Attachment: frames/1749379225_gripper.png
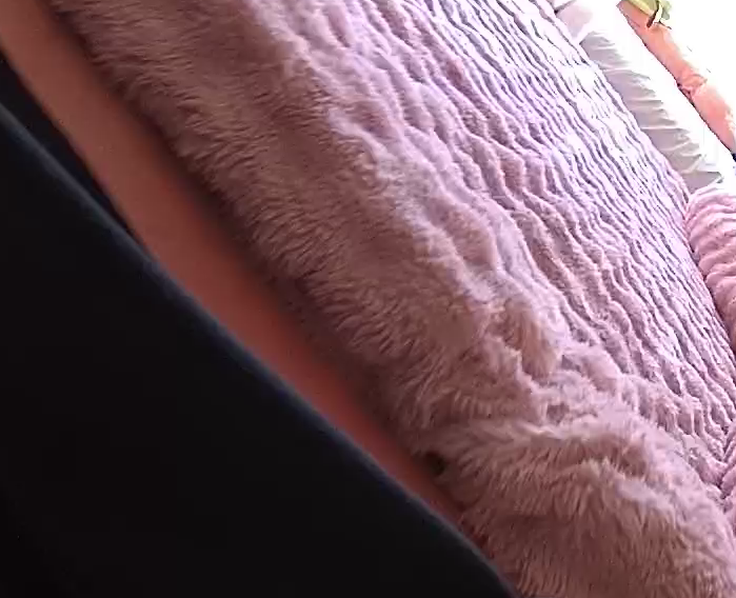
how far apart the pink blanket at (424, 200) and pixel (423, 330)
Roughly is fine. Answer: Approx. 4 inches.
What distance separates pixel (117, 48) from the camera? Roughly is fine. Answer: Approx. 18 inches.
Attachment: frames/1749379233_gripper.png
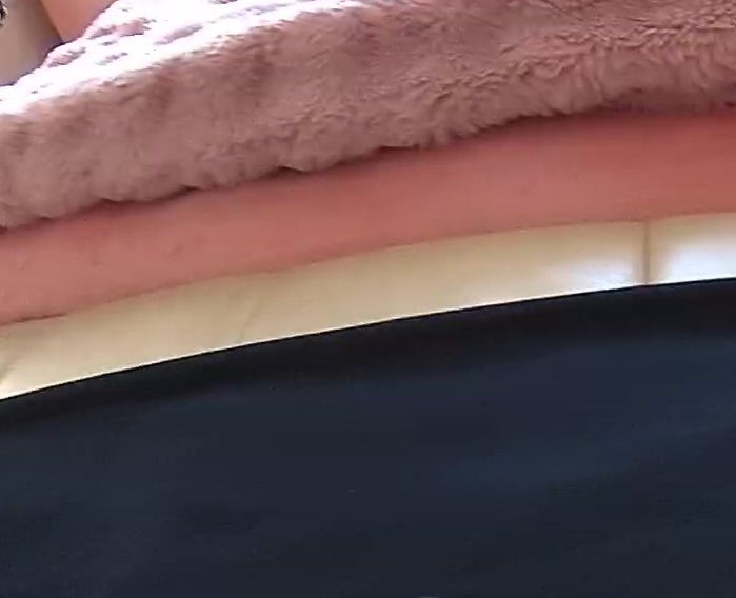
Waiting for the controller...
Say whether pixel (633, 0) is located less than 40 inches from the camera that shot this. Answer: Yes.
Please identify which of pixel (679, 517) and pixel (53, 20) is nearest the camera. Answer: Pixel (679, 517).
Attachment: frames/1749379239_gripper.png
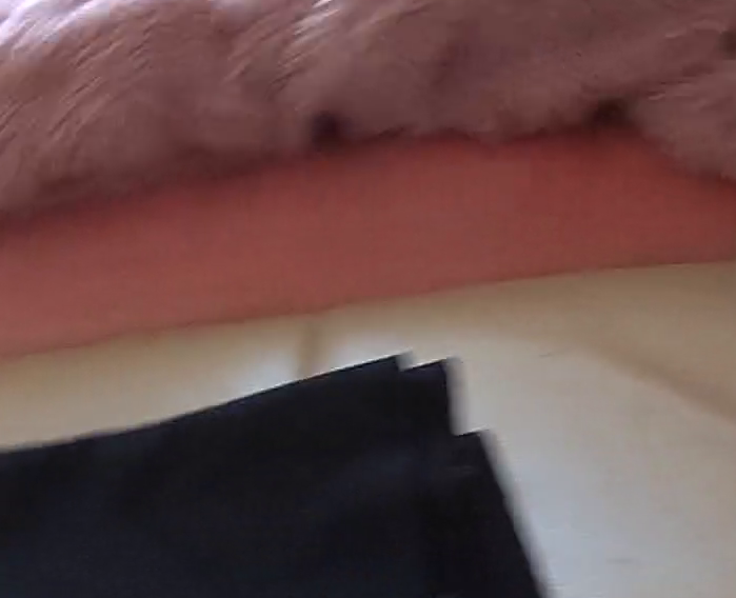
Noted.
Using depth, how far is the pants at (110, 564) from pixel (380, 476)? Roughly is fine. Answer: Approx. 3 inches.
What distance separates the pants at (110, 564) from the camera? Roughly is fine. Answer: Approx. 7 inches.
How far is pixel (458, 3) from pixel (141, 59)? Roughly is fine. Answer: Approx. 5 inches.
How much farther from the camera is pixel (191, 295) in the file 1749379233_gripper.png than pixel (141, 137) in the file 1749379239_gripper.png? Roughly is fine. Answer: 4 inches.
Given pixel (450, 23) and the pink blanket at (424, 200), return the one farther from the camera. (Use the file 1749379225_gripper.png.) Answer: Pixel (450, 23).
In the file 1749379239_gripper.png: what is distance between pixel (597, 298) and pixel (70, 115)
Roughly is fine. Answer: Approx. 10 inches.
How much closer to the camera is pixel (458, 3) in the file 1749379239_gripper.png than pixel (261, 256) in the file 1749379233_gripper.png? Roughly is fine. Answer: 6 inches.
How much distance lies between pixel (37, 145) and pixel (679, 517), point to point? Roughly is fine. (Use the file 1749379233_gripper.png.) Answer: Approx. 20 inches.
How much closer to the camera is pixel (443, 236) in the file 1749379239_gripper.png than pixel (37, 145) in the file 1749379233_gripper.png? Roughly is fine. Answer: 10 inches.
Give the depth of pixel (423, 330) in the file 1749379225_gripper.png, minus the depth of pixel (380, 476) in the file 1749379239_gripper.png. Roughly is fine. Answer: 11 inches.
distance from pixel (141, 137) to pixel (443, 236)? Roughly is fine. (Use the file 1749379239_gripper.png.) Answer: Approx. 6 inches.
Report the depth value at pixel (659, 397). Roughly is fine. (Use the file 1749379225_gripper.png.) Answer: Approx. 29 inches.
